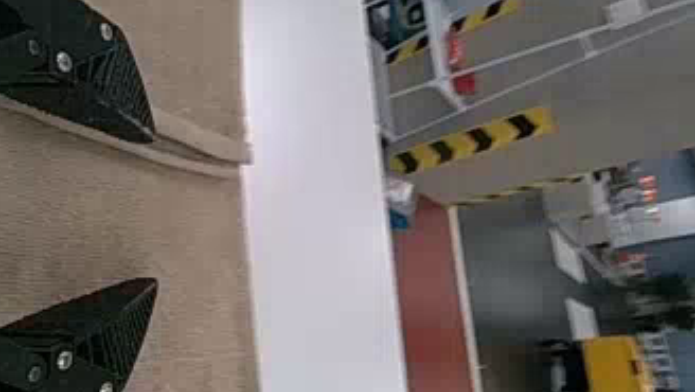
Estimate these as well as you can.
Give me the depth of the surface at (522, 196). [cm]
538.9 cm
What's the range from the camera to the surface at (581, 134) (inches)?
85.2 in
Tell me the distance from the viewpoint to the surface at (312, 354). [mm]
345 mm
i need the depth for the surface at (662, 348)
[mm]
12943 mm
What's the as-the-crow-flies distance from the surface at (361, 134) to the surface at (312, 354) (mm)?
246 mm
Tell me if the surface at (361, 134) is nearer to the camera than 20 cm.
nope
